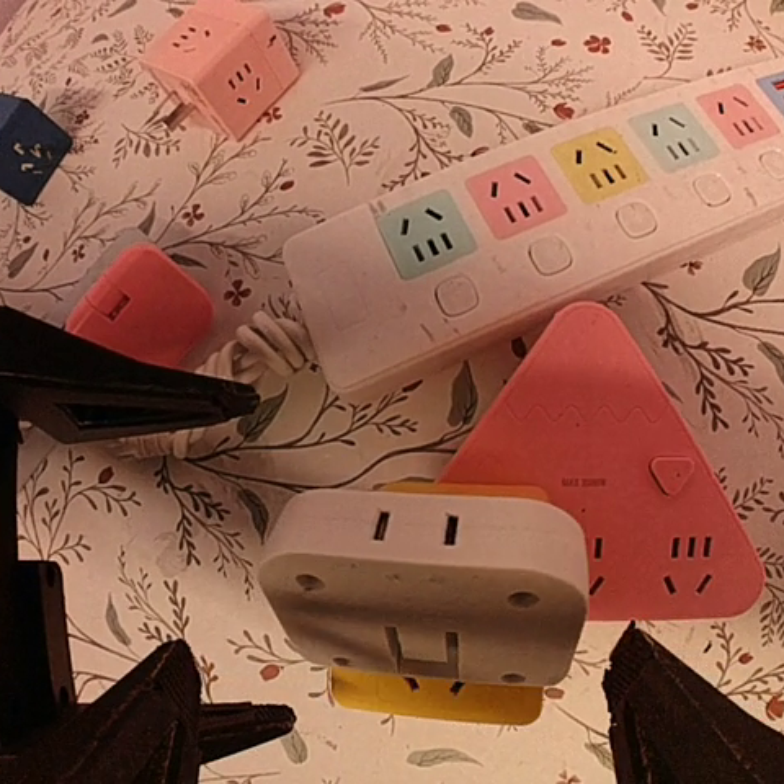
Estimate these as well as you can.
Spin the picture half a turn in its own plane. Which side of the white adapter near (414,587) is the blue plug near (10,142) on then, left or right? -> right
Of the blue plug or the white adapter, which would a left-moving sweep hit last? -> the blue plug
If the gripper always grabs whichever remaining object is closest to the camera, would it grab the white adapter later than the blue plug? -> no
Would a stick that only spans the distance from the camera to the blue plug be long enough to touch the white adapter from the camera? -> yes
